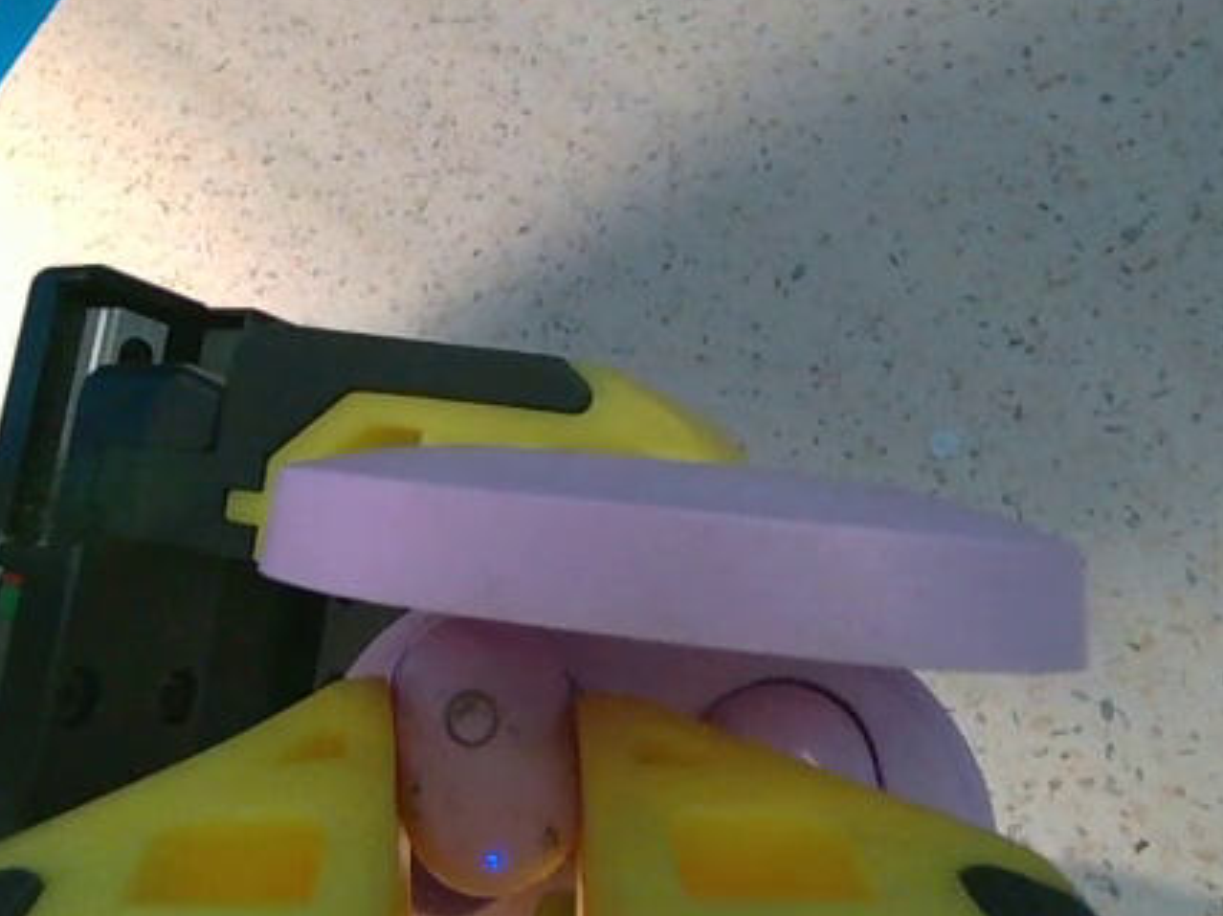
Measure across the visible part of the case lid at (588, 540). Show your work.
Actual span ≈ 5.4 cm
Opposite edges: (275, 503), (1087, 601)
Span in pixels = √((1087 − 275)² + (601 − 503)²) = 818 px
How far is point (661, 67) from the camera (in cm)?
37.1
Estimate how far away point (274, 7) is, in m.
0.47
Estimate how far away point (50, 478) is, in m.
0.14
